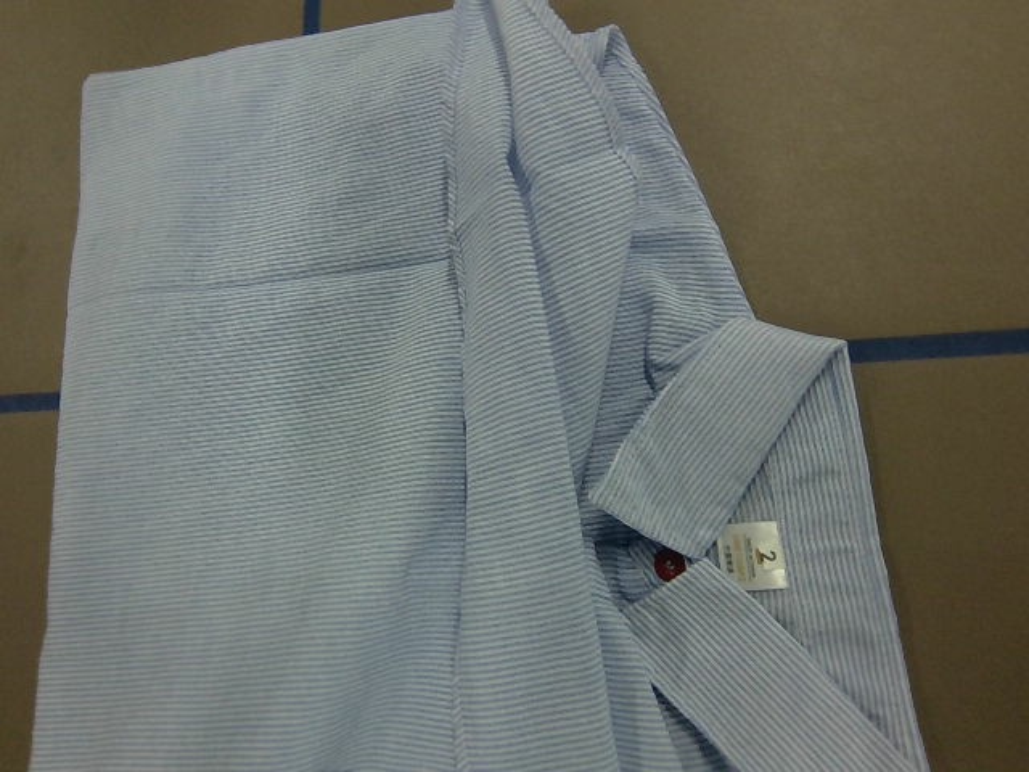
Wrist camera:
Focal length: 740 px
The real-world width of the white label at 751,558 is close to 0.025 m.
